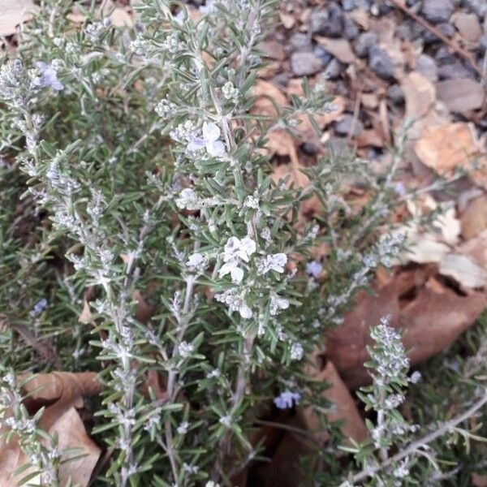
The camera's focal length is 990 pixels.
In the real scene, the small stone at x=305, y=64 and the dry brown leaf at x=338, y=407 are separated by 27.5 cm, point to point.
Relative to the camera, the white flower at x=234, y=257 sits at a depth of 40.0 cm.
Of the small stone at x=305, y=64 and the dry brown leaf at x=338, y=407, the one with the larger depth is the small stone.
The spot at x=395, y=26 has a depth from the camera of 74.2 cm.
